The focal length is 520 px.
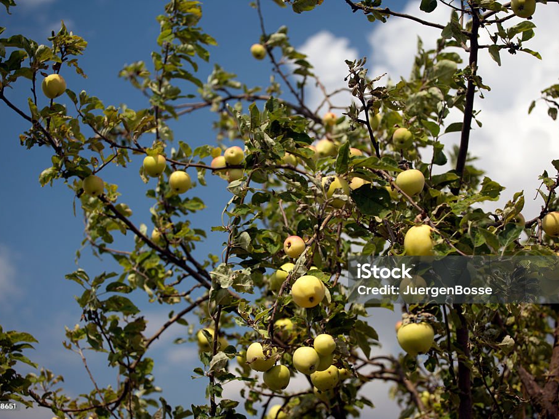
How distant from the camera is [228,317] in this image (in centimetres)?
456

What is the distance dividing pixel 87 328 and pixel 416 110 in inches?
101

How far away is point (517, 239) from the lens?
240 centimetres

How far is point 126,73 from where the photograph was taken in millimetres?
6417

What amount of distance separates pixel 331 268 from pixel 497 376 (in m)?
1.16

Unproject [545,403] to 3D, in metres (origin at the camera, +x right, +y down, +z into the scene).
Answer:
(1.81, 1.32, 3.50)

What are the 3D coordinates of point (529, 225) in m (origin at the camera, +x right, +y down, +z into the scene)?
(1.19, 0.08, 2.47)

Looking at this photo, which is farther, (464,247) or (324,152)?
(324,152)

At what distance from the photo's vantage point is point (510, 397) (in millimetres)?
2926

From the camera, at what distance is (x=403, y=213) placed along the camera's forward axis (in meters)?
2.50

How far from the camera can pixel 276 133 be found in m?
2.76

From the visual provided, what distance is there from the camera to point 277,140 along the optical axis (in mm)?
2682

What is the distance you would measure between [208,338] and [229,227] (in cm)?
58

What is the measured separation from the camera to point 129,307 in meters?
3.51

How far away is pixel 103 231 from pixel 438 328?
2607mm

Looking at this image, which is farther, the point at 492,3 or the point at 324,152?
the point at 324,152

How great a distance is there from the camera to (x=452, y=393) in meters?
3.05

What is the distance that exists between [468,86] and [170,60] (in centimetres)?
235

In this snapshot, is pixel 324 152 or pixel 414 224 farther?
pixel 324 152

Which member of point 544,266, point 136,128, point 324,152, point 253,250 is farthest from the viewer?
point 324,152

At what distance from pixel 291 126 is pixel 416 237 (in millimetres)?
1005

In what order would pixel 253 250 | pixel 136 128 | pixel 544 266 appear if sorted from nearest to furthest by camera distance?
pixel 544 266 → pixel 253 250 → pixel 136 128

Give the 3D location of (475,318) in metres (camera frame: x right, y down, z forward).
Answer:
(1.05, 0.58, 2.76)
